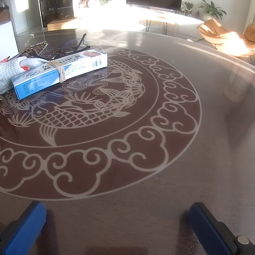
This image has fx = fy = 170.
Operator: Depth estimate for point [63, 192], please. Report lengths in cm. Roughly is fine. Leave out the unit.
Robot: 11
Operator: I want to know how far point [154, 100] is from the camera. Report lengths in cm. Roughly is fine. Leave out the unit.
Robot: 20
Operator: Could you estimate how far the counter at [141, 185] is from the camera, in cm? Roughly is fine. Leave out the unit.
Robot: 12
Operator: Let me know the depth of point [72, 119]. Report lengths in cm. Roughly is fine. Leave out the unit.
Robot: 17
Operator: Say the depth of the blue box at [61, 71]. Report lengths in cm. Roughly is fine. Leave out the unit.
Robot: 21
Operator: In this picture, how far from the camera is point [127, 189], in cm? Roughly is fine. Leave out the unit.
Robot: 12
